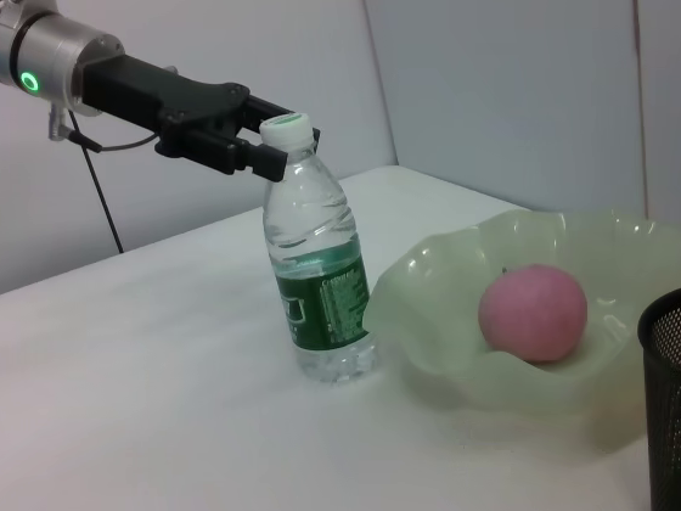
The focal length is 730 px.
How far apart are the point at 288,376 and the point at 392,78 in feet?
1.56

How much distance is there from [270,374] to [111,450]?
115 millimetres

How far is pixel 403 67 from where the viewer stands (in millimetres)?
846

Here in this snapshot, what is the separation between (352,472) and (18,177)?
578mm

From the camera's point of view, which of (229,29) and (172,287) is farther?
(229,29)

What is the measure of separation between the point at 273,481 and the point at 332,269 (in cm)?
13.0

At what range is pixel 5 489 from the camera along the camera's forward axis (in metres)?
0.47

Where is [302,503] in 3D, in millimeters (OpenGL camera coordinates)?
(-20, -133, -401)

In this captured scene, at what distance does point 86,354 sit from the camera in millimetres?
621

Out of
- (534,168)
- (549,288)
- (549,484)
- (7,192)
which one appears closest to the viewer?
(549,484)

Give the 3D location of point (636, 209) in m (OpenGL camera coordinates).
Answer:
(0.239, 0.037, -0.591)

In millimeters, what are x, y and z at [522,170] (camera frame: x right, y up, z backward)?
(177, 82, -712)

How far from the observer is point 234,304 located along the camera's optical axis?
2.139ft

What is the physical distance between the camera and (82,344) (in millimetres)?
641

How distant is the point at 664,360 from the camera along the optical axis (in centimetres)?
27.4

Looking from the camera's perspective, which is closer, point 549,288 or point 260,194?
point 549,288

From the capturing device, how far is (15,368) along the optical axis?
0.63 metres

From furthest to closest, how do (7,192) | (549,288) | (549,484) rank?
(7,192) → (549,288) → (549,484)

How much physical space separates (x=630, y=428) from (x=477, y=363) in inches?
3.76

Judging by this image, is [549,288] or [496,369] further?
[549,288]

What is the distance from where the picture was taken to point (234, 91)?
0.49m

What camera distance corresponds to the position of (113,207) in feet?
2.85

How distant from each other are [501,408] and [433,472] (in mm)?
59
